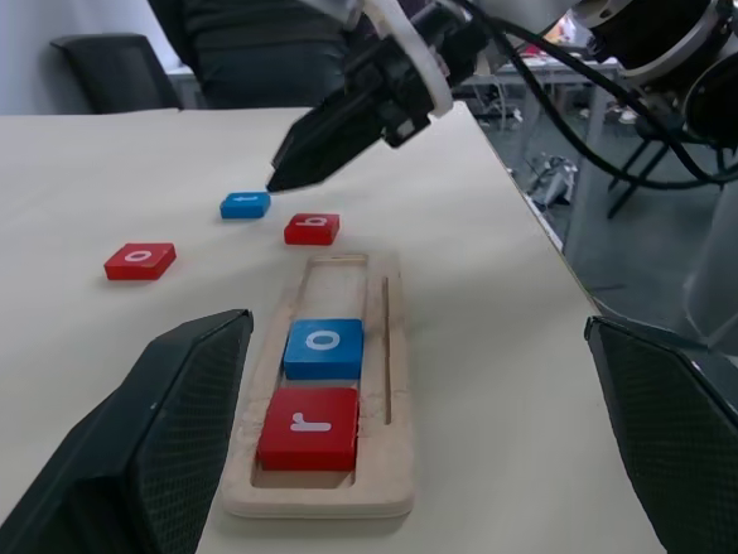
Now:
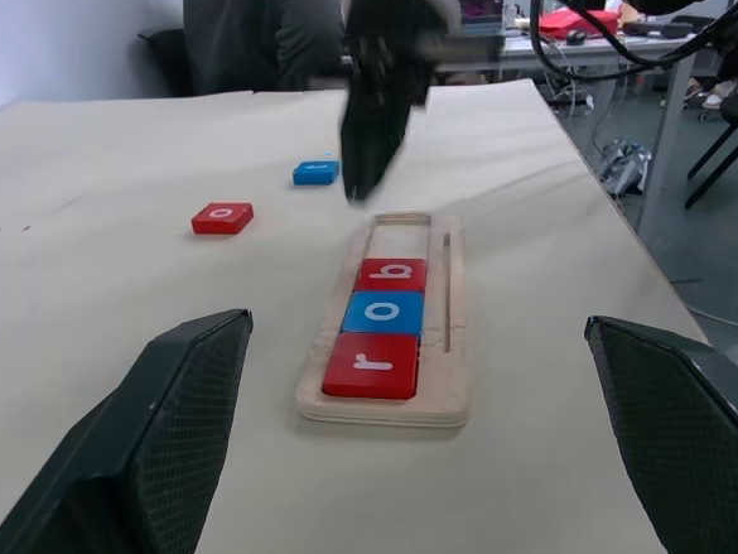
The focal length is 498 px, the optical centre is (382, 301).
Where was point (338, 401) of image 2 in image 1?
[271, 489]
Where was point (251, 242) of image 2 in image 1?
[172, 290]
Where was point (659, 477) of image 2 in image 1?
on the gripper
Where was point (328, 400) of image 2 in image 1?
[258, 492]
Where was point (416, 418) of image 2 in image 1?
[357, 510]
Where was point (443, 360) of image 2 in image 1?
[384, 434]
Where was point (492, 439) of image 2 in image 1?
[440, 527]
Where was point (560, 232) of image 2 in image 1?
[499, 272]
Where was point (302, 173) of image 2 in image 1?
[230, 206]
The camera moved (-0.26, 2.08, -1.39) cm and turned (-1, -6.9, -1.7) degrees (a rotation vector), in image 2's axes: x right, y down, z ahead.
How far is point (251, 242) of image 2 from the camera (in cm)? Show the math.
In image 1: (172, 290)
Lens distortion: small
With the camera's turn undone = (172, 290) rotated by (1, 6.9, 1.7) degrees = (240, 277)
Shift in y = 277 - 242 = 35 px
Pixels from centre = 277 - 301 = -24 px
Depth = (focal length · move down - pixels from centre · move ahead) / shift = (498 · 2.08 - (-24) · (-1.39)) / 35 = (1035.84 - 33.36) / 35 = 1002.48 / 35 = 28.6 cm
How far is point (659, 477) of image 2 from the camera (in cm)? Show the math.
In image 1: it moves with the camera, so can't triangulate
Estimated depth ≈ 7.6 cm
